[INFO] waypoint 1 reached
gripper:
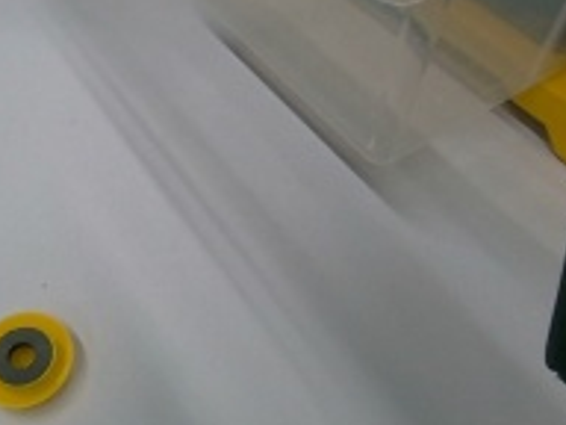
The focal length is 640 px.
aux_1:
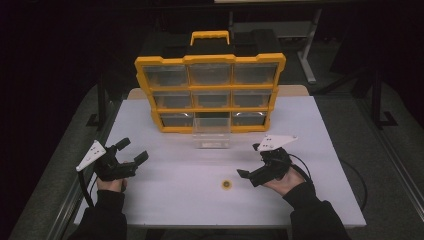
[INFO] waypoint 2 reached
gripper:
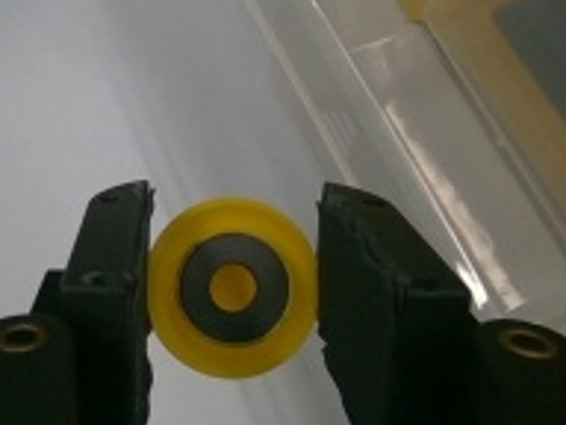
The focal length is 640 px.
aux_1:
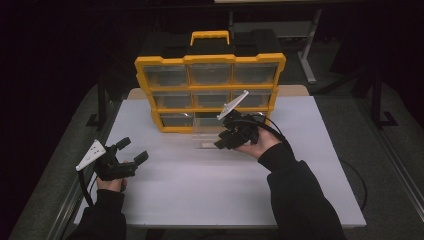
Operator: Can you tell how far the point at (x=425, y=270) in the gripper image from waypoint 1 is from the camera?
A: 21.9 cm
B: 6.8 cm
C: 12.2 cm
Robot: A
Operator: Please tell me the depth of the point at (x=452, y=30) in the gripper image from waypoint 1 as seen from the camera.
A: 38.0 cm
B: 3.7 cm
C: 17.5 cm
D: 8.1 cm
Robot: C
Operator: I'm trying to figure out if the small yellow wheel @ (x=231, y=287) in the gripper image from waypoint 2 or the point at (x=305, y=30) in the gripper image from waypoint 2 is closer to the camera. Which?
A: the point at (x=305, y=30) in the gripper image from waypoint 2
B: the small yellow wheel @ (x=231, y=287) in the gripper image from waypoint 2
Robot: B
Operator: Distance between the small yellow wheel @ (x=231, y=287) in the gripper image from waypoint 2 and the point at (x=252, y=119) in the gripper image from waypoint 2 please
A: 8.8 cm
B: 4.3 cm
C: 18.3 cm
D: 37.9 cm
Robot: C
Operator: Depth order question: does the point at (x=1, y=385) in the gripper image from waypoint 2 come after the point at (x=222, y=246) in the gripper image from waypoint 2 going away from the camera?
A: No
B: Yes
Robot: A
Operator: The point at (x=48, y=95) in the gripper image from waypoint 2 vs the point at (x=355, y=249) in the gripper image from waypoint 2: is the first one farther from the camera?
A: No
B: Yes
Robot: B
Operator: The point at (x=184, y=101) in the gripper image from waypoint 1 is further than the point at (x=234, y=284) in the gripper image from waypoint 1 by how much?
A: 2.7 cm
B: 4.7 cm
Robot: B
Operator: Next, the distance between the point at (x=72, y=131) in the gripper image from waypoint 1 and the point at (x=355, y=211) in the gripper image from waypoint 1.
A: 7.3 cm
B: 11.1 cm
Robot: B
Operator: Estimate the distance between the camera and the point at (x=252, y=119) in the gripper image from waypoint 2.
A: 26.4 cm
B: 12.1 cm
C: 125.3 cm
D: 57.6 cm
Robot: A
